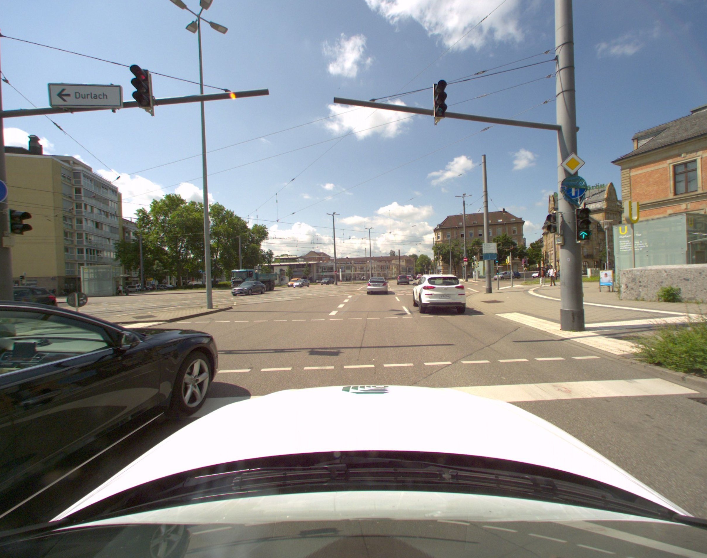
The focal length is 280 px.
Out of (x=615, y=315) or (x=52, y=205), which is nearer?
(x=615, y=315)

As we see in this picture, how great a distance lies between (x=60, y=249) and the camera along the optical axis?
1941 inches

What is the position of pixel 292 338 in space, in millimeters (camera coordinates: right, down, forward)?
(-1530, 1491, 7306)

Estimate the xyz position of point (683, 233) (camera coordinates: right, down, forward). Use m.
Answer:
(18.69, -2.55, 15.56)

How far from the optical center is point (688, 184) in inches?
845

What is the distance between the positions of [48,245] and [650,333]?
70178 mm

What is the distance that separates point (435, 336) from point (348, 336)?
7.25 ft

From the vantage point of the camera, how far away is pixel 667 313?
8403 mm

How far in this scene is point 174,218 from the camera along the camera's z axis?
54914 mm

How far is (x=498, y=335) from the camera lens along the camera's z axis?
714cm

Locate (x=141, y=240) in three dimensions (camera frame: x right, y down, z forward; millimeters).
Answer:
(-41441, -7388, 57117)

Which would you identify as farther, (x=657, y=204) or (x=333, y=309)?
(x=657, y=204)

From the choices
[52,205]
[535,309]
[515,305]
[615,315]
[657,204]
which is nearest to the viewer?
[615,315]

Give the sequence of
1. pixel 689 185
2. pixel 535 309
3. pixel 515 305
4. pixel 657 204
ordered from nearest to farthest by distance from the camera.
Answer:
pixel 535 309 → pixel 515 305 → pixel 657 204 → pixel 689 185

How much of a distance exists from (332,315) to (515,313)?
23.4 feet

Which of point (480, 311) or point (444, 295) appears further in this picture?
point (480, 311)

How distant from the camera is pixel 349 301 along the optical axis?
18.0 m

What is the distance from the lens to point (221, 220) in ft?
216

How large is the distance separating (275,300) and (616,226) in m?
23.4

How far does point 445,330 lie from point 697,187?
27945 millimetres

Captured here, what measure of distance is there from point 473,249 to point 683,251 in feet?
213

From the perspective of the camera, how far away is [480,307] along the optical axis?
13.4m

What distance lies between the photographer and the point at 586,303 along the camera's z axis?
11663 mm
